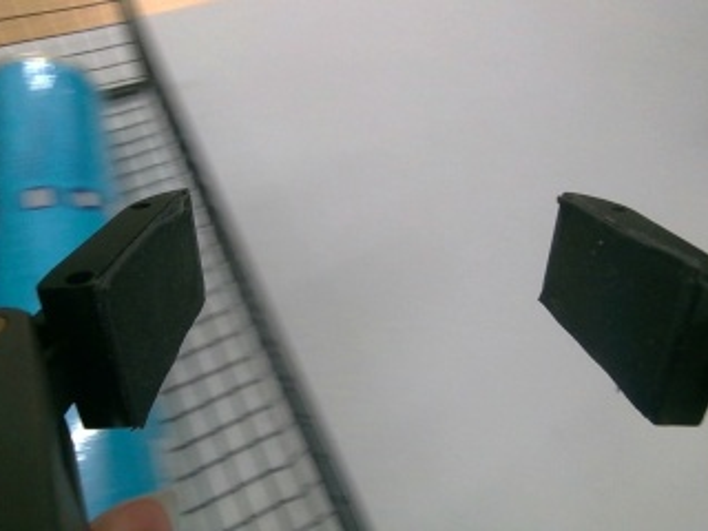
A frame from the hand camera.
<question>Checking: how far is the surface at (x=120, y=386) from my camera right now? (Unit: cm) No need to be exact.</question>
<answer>~7 cm.</answer>
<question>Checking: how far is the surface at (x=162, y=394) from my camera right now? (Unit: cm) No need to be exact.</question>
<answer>~21 cm.</answer>
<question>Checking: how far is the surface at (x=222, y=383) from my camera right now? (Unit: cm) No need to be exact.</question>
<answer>~22 cm.</answer>
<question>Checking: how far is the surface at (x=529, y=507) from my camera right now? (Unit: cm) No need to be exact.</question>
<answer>~21 cm.</answer>
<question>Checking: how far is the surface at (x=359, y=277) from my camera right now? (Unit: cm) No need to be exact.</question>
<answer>~26 cm.</answer>
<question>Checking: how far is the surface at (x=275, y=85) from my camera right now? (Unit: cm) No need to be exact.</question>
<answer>~33 cm.</answer>
